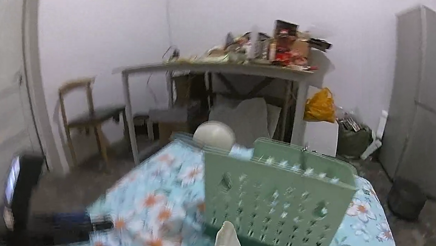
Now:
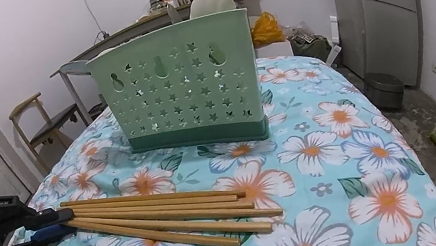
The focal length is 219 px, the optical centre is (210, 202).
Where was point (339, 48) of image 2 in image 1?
[379, 144]
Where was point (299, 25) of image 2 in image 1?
[352, 111]
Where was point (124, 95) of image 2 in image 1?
[225, 196]
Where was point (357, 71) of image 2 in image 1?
[388, 170]
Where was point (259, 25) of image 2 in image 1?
[316, 99]
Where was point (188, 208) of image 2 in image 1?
out of view
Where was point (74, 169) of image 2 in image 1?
[143, 225]
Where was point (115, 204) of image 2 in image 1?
out of view
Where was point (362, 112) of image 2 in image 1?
out of view
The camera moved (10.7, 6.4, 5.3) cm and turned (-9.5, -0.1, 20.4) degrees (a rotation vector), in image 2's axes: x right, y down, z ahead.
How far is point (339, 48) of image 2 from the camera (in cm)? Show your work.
Same point in image 1: (379, 144)
Lens distortion: too large to triangulate
Depth ≈ 137.4 cm
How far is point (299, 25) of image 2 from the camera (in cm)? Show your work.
Same point in image 1: (352, 111)
Lens distortion: too large to triangulate
Depth ≈ 133.0 cm
